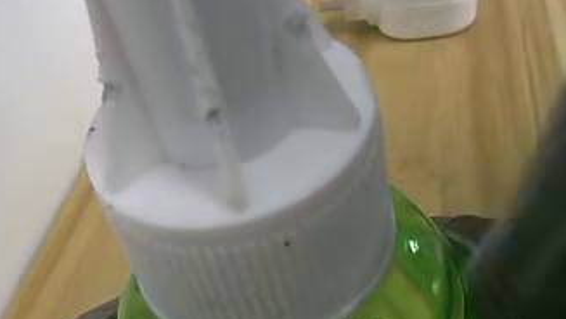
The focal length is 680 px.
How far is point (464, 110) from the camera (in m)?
0.327
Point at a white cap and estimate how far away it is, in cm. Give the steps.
Location: (237, 167)
Edges: (102, 103), (363, 69)
Apparent size = √((363 - 102)² + (103 - 69)²) = 263 px
True size ≈ 2.4 cm
Distance from the camera = focal length × true size / apparent size = 680 × 2.4 / 263 = 6.2 cm
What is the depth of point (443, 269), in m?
0.078
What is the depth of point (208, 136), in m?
0.059
